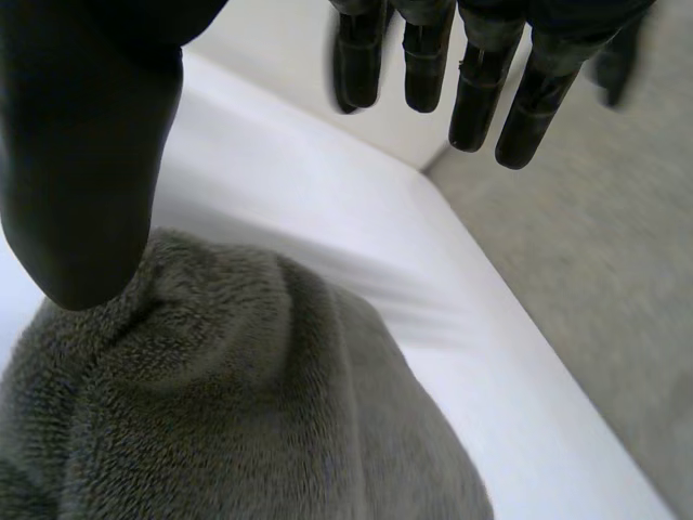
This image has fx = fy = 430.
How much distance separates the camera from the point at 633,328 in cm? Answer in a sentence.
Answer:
The camera is 59.5 cm from the point at 633,328.
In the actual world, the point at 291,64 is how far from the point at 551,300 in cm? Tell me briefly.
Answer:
approx 56.3 cm
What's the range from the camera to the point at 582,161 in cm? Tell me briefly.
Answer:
Roughly 69.5 cm.
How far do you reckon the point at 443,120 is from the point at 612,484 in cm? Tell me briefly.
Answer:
Estimated: 66.0 cm.
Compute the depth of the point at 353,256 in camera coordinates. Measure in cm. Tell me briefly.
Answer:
Depth: 47.0 cm.
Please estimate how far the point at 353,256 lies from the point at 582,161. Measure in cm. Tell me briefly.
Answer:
Estimated: 46.9 cm.
